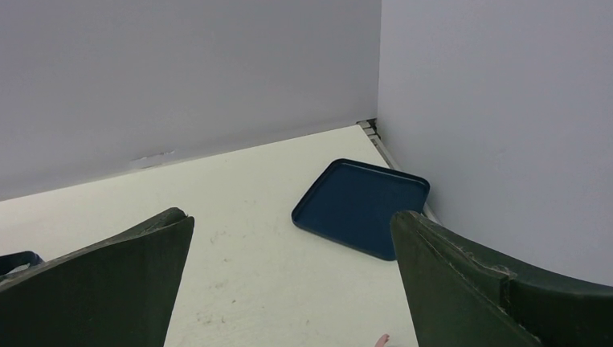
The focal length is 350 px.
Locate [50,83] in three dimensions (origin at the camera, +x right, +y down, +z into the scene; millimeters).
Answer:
(-466, -163, 615)

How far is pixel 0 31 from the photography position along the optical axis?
21.56 inches

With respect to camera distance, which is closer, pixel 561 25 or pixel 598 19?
pixel 598 19

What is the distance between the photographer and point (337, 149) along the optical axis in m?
0.718

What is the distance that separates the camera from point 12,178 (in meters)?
0.712

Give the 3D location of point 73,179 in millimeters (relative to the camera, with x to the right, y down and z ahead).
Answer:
(-506, 13, 738)

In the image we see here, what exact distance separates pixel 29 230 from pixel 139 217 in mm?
204

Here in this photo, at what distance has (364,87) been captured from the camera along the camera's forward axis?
2.515 feet

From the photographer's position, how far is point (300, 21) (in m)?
0.649

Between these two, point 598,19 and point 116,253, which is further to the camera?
point 598,19

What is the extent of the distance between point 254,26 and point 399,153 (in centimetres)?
37.8

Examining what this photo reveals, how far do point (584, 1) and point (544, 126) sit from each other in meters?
0.115

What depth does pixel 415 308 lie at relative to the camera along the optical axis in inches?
4.83

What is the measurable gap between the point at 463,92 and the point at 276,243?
1.131ft

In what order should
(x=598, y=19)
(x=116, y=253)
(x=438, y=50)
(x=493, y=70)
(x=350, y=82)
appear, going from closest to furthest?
(x=116, y=253) → (x=598, y=19) → (x=493, y=70) → (x=438, y=50) → (x=350, y=82)

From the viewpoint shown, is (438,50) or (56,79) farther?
(56,79)

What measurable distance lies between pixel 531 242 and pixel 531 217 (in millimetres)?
32

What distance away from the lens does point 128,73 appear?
2.089ft

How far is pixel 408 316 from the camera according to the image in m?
0.434

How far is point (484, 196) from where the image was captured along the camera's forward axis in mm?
473

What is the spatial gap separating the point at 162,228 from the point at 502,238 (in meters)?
0.454

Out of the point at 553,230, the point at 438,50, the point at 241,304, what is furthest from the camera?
the point at 438,50

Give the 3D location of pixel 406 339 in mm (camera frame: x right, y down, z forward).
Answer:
(119, 196, 414)
